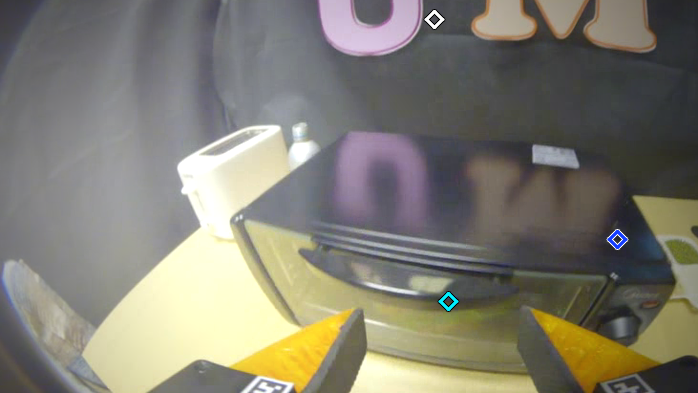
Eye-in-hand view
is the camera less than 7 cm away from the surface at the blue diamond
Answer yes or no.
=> No
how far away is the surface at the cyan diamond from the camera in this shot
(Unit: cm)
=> 15.7
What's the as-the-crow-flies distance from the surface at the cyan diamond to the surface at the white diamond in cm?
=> 56.6
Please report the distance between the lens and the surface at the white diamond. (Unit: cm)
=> 48.8
